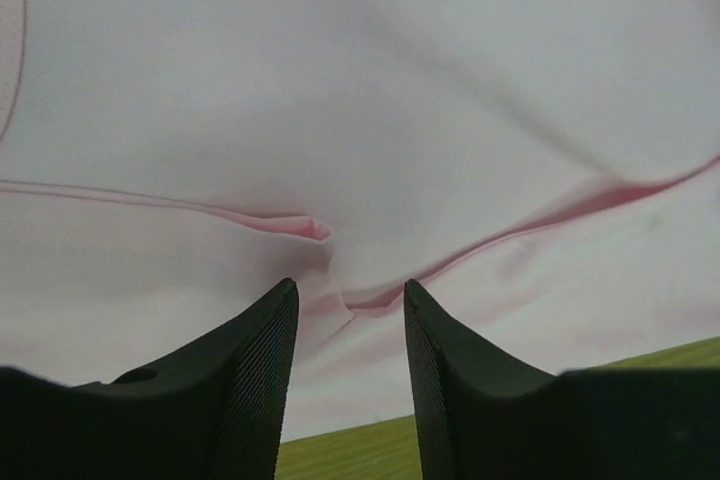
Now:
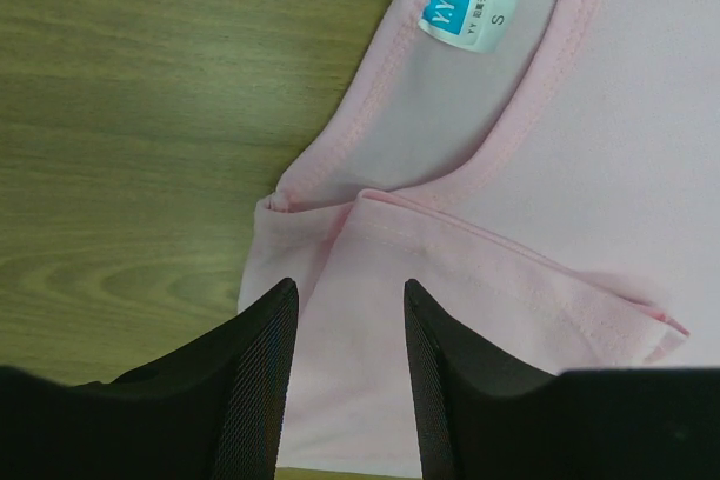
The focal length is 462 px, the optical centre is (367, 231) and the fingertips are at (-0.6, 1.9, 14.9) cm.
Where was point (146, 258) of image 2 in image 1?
out of view
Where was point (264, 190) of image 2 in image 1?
out of view
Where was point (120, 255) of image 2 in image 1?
out of view
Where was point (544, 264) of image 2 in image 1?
[156, 205]
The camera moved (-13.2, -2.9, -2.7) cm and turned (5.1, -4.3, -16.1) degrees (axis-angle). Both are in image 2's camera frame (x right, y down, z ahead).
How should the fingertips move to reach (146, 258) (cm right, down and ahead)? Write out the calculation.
Same point in image 1: out of view, so can't triangulate
Depth: about 18.3 cm
Right of the camera = (x - centre x) * depth / focal length = (146 - 367) * 18.3 / 462 = -8.8 cm
Down from the camera = (y - centre y) * depth / focal length = (258 - 231) * 18.3 / 462 = 1.1 cm
From the fingertips = (right, down, depth) - fingertips = (-8.8, 1.1, 18.3) - (-0.6, 1.9, 14.9) = (-8.2, -0.8, 3.4) cm
Is that point where the fingertips would close? no
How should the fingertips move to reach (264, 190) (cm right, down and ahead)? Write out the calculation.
Same point in image 1: out of view, so can't triangulate
Depth: about 17.8 cm
Right of the camera = (x - centre x) * depth / focal length = (264 - 367) * 17.8 / 462 = -4.0 cm
Down from the camera = (y - centre y) * depth / focal length = (190 - 231) * 17.8 / 462 = -1.6 cm
From the fingertips = (right, down, depth) - fingertips = (-4.0, -1.6, 17.8) - (-0.6, 1.9, 14.9) = (-3.4, -3.5, 2.9) cm
Is that point where the fingertips would close? no
